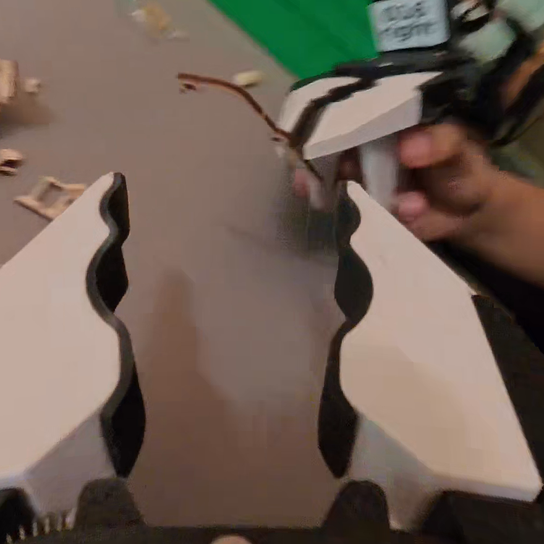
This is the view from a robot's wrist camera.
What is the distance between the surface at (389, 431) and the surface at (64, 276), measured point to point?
About 6.3 cm, straight-line.

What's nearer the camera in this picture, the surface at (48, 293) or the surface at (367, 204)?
The surface at (48, 293), by the look of it.

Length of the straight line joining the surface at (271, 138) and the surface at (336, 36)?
Approximately 13.6 cm.

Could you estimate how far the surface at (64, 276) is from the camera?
9.3 cm from the camera.

